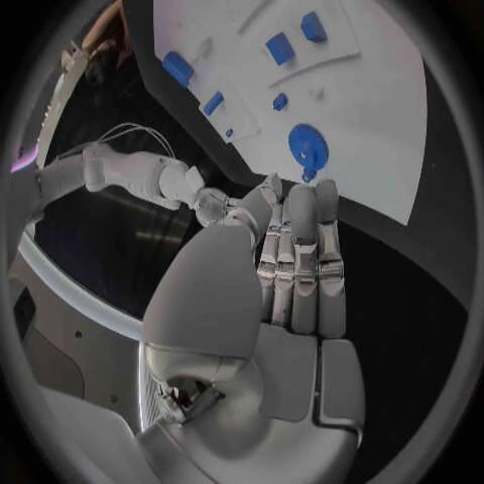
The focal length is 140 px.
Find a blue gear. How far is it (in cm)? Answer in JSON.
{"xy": [308, 145], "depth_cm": 15.0}
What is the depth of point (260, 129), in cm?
21.4
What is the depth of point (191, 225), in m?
1.355
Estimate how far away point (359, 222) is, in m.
0.203
